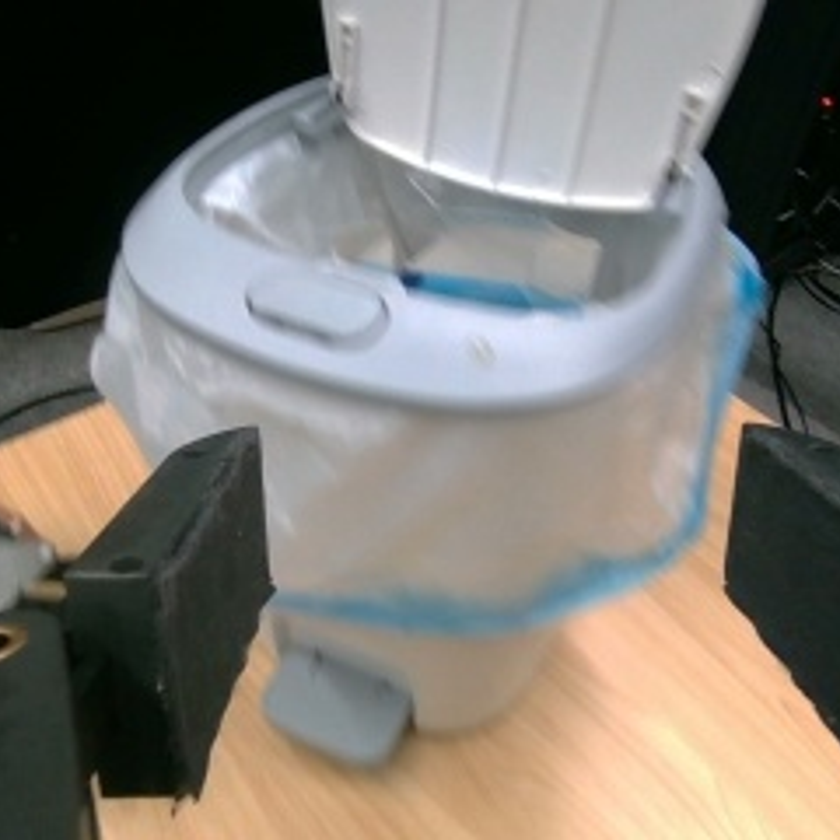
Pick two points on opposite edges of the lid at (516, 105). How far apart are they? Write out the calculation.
Real size ≈ 15.5 cm
Endpoints: (344, 105), (719, 105)
Apparent size = 719 − 344 = 375 px
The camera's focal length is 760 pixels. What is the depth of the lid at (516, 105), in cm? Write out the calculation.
Distance from the camera = focal length × real size / apparent size = 760 × 15.5 / 375 = 31.4 cm
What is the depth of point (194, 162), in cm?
27.3
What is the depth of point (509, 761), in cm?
37.0
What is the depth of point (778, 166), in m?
1.61
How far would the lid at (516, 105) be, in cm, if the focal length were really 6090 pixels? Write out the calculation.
Distance from the camera = focal length × real size / apparent size = 6090 × 15.5 / 375 = 251.7 cm
